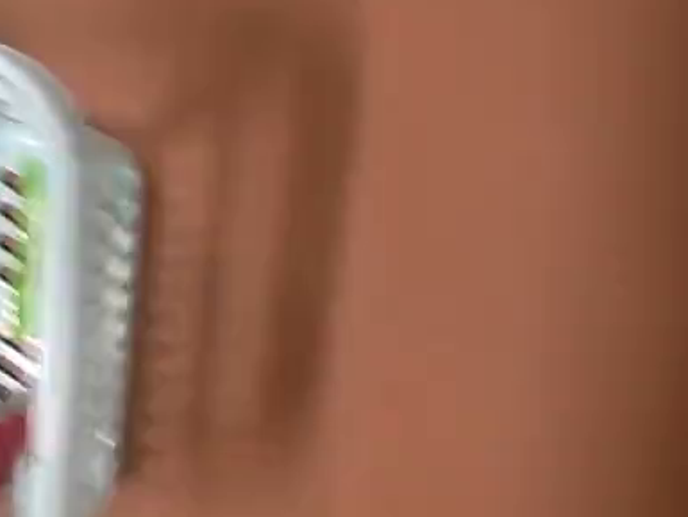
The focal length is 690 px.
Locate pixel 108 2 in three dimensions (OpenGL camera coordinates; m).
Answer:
(-0.150, 0.163, -0.432)

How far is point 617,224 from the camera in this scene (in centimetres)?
43.8

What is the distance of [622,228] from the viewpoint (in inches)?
17.25

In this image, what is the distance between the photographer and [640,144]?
0.432 m

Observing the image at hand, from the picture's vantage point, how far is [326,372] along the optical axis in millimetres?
458

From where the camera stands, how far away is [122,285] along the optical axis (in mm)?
436

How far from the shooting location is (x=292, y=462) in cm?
46.7

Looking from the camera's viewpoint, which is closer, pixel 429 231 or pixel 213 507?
pixel 429 231

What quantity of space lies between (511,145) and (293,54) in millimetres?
143

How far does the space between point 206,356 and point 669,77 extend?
1.073 ft

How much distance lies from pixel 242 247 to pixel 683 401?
292mm

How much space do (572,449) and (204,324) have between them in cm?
25.2

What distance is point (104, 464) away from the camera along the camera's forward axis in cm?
43.6

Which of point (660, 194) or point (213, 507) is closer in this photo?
point (660, 194)

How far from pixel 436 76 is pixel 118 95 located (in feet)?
0.657

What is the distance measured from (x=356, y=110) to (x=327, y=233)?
78mm

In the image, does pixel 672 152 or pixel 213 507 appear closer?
pixel 672 152

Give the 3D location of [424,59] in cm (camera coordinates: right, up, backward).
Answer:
(4.7, 11.8, -43.0)

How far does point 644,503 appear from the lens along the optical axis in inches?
18.10

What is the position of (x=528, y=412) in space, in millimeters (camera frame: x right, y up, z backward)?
(116, -99, -455)

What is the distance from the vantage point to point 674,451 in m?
0.454
